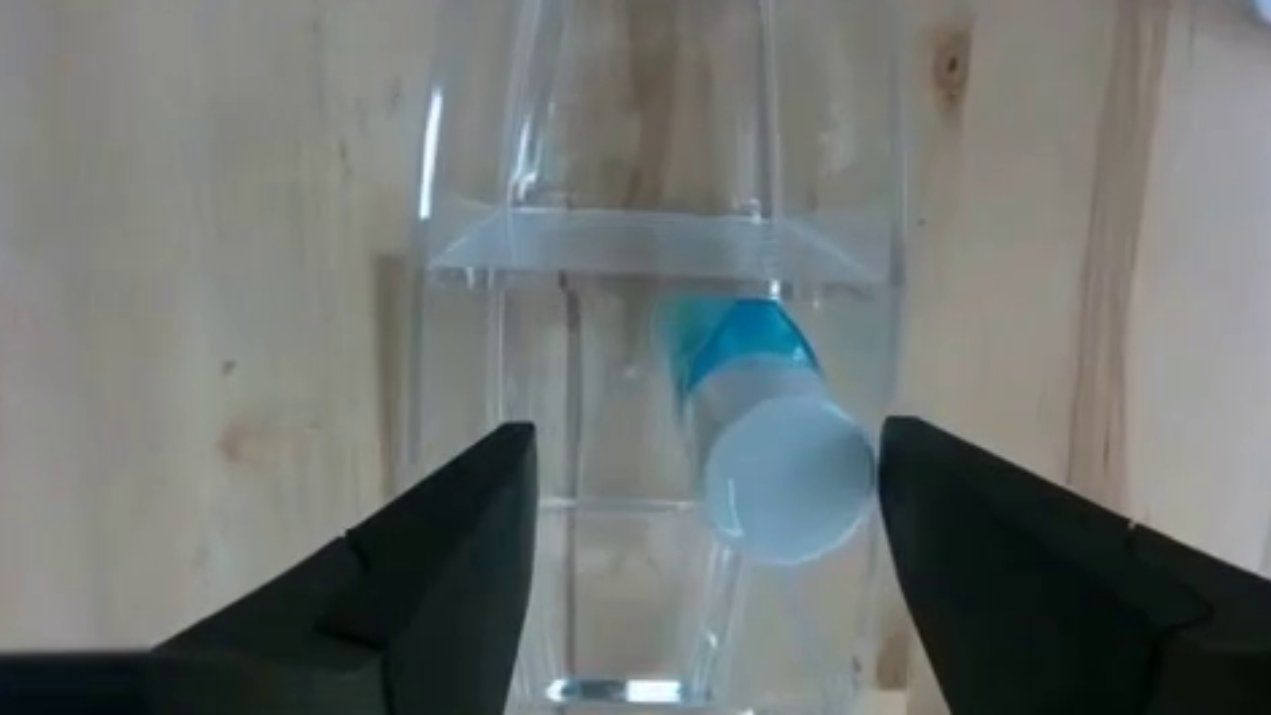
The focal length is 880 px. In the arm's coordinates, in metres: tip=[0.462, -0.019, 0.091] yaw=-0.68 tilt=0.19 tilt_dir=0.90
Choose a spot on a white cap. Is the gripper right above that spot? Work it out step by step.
White cap: at (789, 481)
Going straight down, the gripper lands at: (728, 464)
Offset right in the picture ≈ 0.007 m
Offset up in the picture ≈ -0.002 m
Picture right, in the arm's axes = (cos(yaw), sin(yaw)) = (cos(-0.68), sin(-0.68)) = (0.778, -0.629)
Picture up, in the arm's axes = (-sin(yaw), cos(yaw)) = (0.629, 0.778)
Move = offset right × picture right + offset up × picture up = 0.007 × (0.778, -0.629) + (-0.002) × (0.629, 0.778) = (0.004, -0.006) m
New position = tip + move = (0.462, -0.019) + (0.004, -0.006) = (0.466, -0.025) m
Length of the move = √(0.004² + (-0.006)²) = 0.007 m
Lined up (within 0.02 m)? 0.007 < 0.02, so yes
